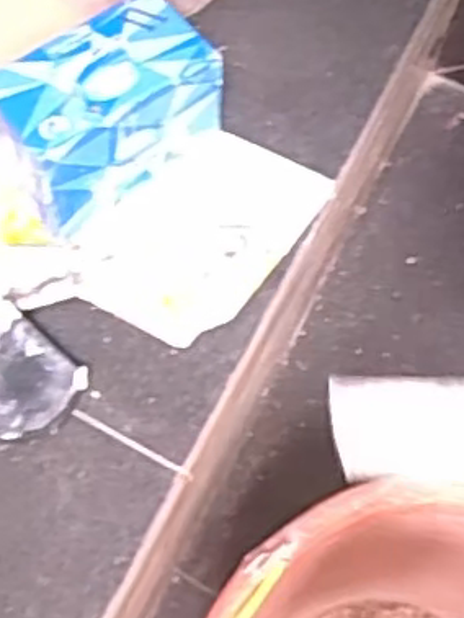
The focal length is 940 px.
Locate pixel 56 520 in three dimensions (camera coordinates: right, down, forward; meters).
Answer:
(-0.098, 0.116, 0.534)

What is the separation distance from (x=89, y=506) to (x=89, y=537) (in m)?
0.016

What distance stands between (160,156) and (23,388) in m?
0.167

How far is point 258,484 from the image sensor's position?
0.744 metres

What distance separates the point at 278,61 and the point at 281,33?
1.00 inches

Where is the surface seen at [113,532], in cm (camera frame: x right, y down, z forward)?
(-6.6, 12.1, 53.4)

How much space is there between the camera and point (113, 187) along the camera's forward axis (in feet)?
1.939

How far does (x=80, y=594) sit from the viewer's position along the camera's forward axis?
0.520 meters

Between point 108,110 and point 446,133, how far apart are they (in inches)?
17.63

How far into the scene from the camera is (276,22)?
0.671m

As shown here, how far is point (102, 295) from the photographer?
0.580 m

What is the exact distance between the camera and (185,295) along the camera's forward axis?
0.577 metres

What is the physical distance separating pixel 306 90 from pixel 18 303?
24.8 centimetres

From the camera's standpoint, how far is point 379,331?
2.624 feet

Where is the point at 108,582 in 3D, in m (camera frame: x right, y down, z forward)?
(-0.067, 0.145, 0.523)

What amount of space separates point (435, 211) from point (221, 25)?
0.941 ft

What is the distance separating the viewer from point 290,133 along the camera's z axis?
635 mm

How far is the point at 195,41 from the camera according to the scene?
54.6 centimetres
